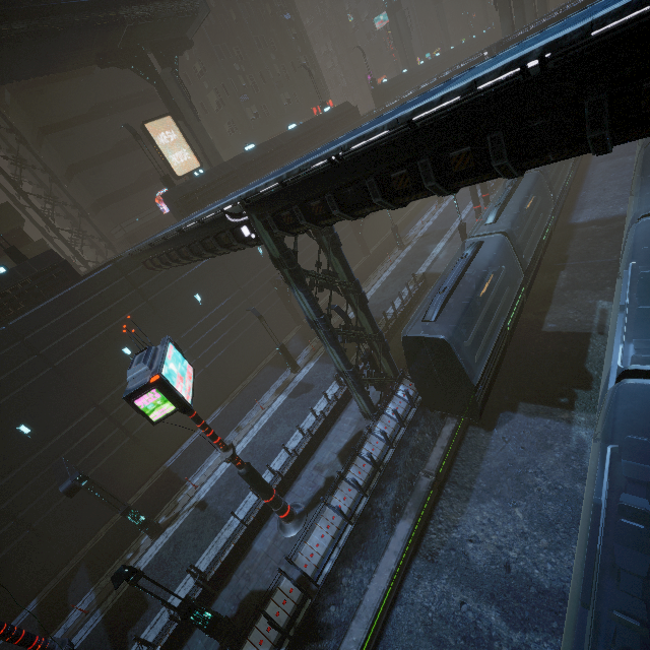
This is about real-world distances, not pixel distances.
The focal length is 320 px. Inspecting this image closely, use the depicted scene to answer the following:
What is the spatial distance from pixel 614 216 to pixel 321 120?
2600 cm

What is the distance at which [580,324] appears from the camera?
16953mm

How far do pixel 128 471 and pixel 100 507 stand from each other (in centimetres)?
222

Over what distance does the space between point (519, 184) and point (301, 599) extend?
934 inches

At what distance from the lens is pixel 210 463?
1961 cm

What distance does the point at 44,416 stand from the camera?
1744cm

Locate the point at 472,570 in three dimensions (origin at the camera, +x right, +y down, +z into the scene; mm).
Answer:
(4959, 8231, 10906)

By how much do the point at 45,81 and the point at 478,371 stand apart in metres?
38.0

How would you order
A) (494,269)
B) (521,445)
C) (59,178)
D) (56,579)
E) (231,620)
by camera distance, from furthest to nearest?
(59,178)
(56,579)
(494,269)
(521,445)
(231,620)

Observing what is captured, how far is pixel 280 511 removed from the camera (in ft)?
44.0

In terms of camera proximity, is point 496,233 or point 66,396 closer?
point 496,233

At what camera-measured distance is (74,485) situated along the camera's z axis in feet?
50.3

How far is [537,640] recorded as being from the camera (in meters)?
9.05

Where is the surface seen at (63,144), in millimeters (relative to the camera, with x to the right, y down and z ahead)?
(-20821, -14353, 25875)

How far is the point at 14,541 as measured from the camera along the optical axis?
16656 millimetres

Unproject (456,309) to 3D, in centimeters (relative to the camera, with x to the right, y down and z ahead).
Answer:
(630, -75, 1558)

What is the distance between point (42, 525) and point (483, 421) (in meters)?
23.4

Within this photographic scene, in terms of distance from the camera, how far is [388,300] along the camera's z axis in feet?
84.4

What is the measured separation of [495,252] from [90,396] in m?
23.9

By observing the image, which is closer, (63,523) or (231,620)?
(231,620)

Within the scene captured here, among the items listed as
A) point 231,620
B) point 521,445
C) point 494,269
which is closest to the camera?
point 231,620

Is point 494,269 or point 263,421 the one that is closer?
point 494,269

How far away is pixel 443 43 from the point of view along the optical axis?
191ft
